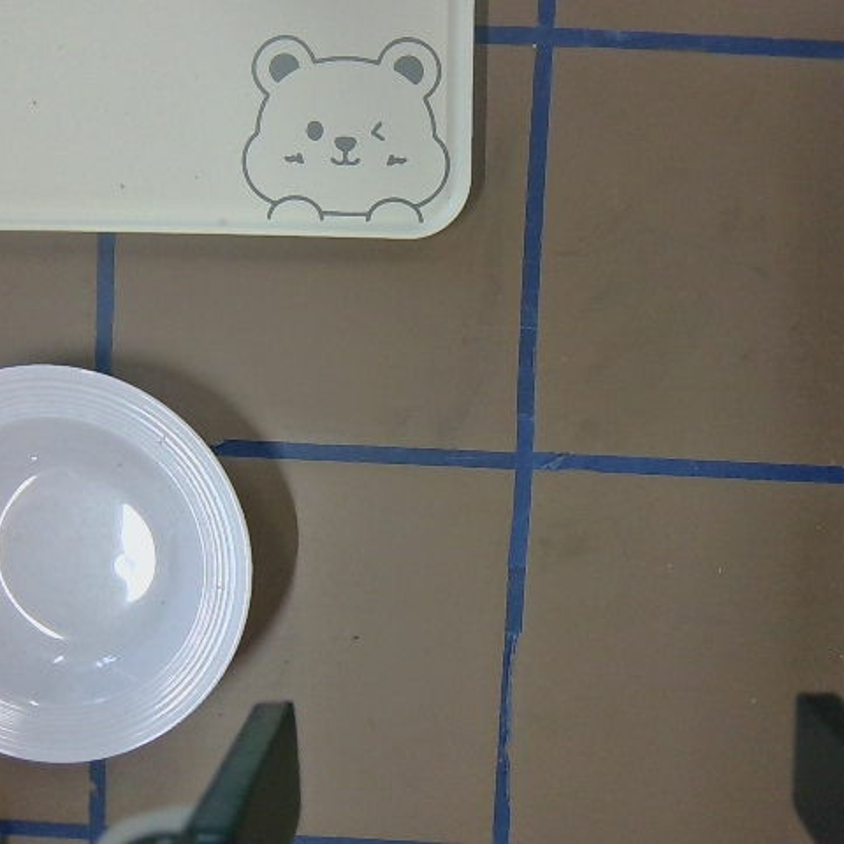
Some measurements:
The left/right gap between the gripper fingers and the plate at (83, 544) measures 25 cm to the left.
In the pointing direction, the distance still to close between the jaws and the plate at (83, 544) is 31 cm.
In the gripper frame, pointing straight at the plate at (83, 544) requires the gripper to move down.
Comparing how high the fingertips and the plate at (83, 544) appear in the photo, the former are lower.
